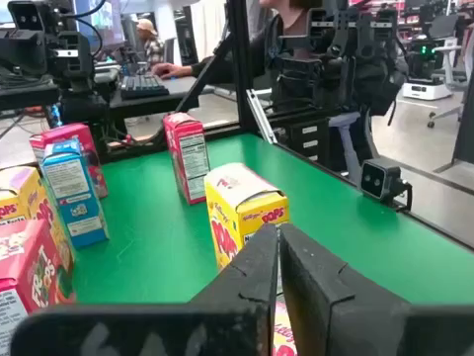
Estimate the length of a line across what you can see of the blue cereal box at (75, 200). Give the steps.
Actual size ~ 13.2 cm
Opposite edges: (56, 142), (90, 244)
Size in pixels = sqrt((90 - 56)**2 + (244 - 142)**2) = 108 px
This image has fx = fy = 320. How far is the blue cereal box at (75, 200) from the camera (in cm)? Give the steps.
Depth = focal length * actual size / size in pixels = 320 * 13.2 / 108 = 39.1 cm
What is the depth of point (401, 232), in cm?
37.6
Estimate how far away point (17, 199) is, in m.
0.28
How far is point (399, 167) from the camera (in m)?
0.42
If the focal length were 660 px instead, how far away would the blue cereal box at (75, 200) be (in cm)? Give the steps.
Depth = focal length * actual size / size in pixels = 660 * 13.2 / 108 = 80.7 cm
